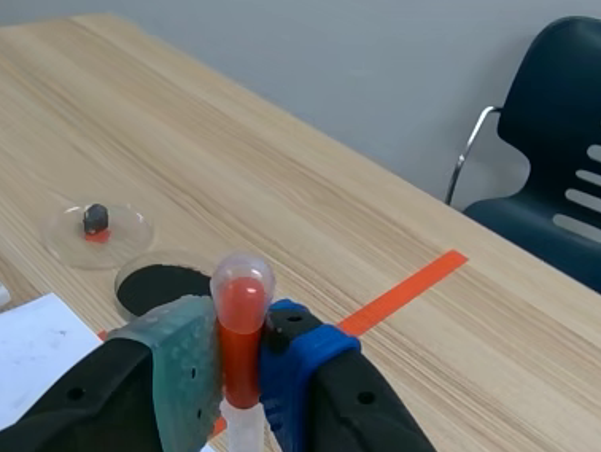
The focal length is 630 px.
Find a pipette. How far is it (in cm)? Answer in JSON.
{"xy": [242, 282], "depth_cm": 11.8}
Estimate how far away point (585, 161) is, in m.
1.128
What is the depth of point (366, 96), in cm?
122.1
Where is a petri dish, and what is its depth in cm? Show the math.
Pixel: (107, 250)
Edge pixels: (43, 234), (151, 234)
Apparent span = 151 − 43 = 108 px
Actual span ≈ 9.0 cm
Distance from the camera = focal length × actual span ÷ apparent span = 630 × 9.0 ÷ 108 = 52.5 cm
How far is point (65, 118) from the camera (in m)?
0.670
